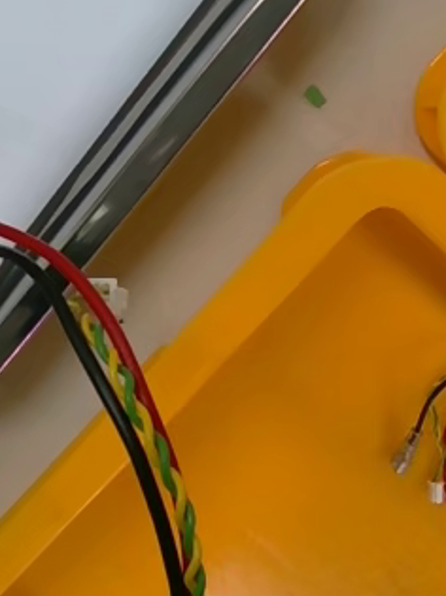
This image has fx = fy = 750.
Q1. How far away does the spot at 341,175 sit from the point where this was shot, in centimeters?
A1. ~20.5 centimeters

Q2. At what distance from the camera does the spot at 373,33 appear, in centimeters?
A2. ~25.8 centimeters

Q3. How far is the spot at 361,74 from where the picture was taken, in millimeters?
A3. ~262 millimeters

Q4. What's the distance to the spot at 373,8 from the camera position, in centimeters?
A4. ~25.5 centimeters

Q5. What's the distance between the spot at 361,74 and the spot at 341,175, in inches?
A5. ~2.9 inches

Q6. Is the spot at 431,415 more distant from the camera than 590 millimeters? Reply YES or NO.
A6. NO

